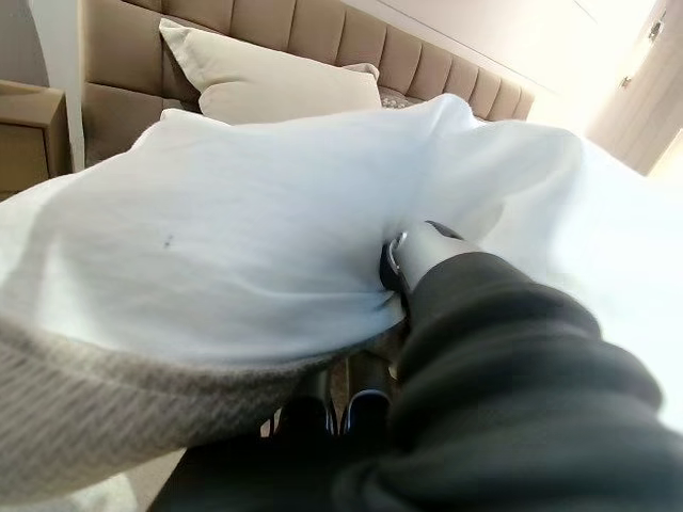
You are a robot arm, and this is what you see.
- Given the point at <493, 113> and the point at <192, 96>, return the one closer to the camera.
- the point at <192, 96>
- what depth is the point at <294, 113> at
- approx. 34.8 inches
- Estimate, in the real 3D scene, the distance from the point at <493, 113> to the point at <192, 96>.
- approx. 54.0 inches
